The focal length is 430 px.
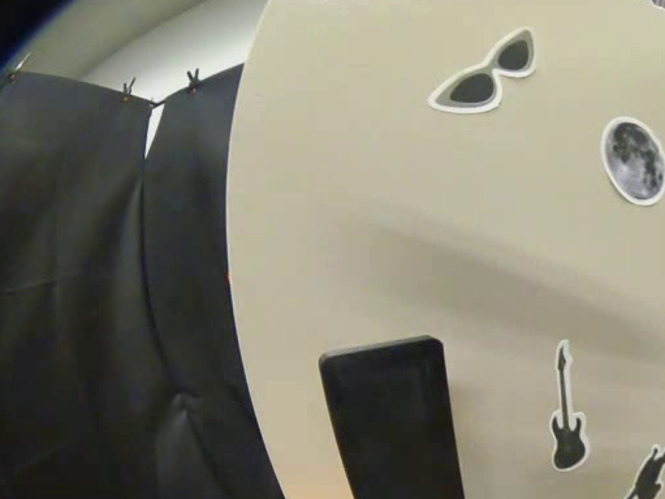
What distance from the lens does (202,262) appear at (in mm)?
1020

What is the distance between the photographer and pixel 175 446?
928 mm

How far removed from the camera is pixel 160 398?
97.2cm

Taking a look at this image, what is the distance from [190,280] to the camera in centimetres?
102.9

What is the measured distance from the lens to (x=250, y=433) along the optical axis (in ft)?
3.046

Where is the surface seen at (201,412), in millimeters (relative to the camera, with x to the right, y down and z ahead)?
(-364, 416, 975)

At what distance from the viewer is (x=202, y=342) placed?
39.20 inches

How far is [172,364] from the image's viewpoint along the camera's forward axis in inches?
39.94

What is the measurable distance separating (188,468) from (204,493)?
0.083 meters

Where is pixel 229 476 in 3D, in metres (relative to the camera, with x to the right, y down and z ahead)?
(-0.322, 0.600, 0.934)

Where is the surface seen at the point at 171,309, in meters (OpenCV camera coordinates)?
(-0.427, 0.138, 1.039)

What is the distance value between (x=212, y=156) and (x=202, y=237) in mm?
233

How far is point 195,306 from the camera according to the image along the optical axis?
101.3cm

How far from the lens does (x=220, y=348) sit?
3.194 ft
